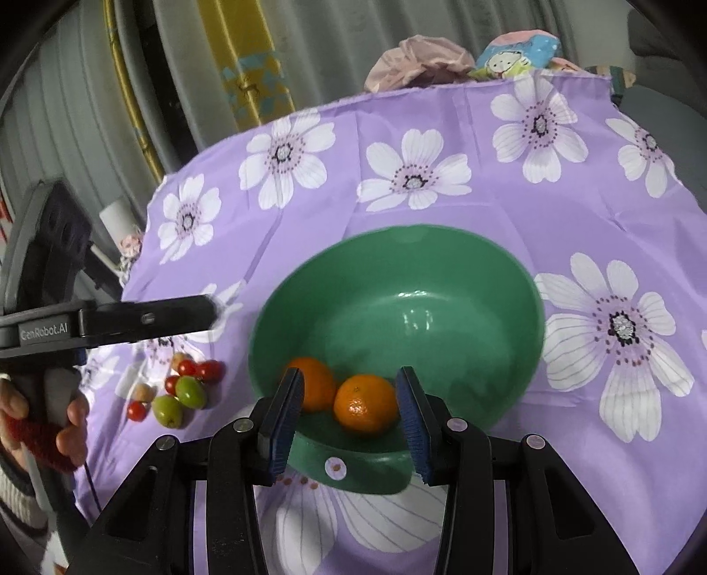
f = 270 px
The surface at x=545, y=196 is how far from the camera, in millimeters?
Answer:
395
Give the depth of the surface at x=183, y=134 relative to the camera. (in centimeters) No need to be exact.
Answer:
83
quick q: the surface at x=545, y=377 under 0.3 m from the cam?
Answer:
Yes
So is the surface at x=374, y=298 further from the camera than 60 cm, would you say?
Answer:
No
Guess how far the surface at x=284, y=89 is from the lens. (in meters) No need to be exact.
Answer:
0.79
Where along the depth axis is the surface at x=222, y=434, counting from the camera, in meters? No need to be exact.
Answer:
0.07
